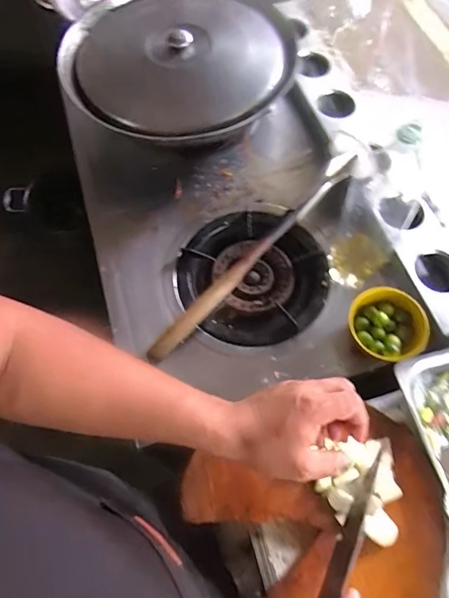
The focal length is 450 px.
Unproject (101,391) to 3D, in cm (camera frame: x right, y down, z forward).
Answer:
(-10.9, 8.2, 41.1)

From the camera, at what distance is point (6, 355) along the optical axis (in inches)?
15.12

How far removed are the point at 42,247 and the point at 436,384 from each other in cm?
131.0

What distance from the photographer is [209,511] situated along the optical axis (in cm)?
58.4

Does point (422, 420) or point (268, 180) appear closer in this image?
point (422, 420)

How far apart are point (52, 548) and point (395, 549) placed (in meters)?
0.441

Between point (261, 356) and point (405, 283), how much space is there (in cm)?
26.2

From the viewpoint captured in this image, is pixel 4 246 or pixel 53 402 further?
pixel 4 246

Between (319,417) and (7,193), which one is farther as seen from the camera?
(7,193)

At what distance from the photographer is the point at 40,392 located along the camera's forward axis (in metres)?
0.400

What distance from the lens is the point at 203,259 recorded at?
30.88 inches

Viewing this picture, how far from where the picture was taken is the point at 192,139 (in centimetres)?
74.5

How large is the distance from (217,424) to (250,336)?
29.3 cm

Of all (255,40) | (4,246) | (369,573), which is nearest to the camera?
(369,573)

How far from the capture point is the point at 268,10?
3.119ft

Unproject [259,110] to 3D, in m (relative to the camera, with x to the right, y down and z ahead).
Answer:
(0.060, -0.319, 0.737)

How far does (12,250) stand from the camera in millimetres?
1515

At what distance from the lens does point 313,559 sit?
54.2 centimetres

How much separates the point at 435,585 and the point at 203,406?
355mm

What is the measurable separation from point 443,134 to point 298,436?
230.4 cm

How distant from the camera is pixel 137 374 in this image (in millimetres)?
431

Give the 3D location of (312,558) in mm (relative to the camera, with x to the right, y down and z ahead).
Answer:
(105, 307, 543)

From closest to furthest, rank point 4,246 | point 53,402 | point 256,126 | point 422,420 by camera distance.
point 53,402 → point 422,420 → point 256,126 → point 4,246
